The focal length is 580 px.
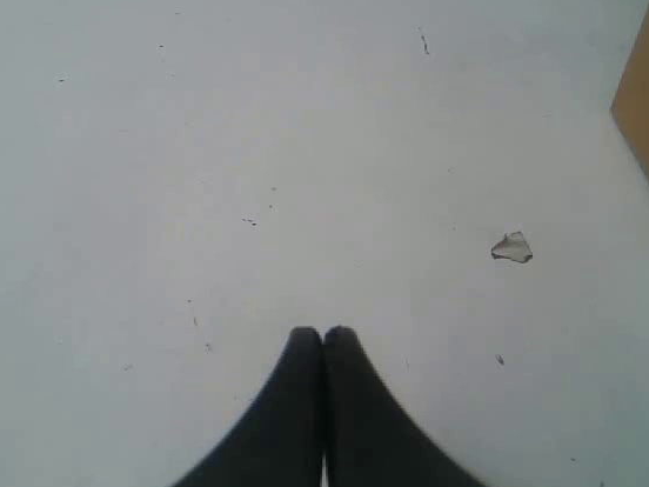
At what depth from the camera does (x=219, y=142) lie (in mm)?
376

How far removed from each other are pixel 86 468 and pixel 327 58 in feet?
1.094

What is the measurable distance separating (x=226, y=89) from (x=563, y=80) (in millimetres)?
246

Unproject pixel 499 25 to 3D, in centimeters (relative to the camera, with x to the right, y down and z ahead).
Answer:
(14.6, -18.3, 48.3)

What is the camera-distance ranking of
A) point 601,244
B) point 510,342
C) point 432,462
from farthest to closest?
point 601,244
point 510,342
point 432,462

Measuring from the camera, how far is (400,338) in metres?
0.273

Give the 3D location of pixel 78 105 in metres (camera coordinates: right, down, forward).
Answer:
(-0.175, -0.098, 0.406)

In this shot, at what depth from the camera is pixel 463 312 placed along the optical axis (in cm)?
28.3

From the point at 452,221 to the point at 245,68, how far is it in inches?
8.42

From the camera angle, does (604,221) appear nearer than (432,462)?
No

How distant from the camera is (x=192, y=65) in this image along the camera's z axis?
0.443 metres

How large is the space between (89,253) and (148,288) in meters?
0.044

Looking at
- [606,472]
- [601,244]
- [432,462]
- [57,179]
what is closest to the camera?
[432,462]

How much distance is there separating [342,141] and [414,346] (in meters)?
0.159

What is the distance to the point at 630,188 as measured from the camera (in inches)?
13.45

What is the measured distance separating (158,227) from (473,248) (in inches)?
6.81

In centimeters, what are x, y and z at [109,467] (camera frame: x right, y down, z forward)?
(-8.4, 8.8, 23.3)

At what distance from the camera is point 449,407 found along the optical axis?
0.818 feet

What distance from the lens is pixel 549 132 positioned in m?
0.380

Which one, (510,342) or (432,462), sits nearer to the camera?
(432,462)

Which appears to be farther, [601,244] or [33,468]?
[601,244]

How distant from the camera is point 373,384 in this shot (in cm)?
9.3

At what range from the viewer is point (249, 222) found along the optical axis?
32.5 cm
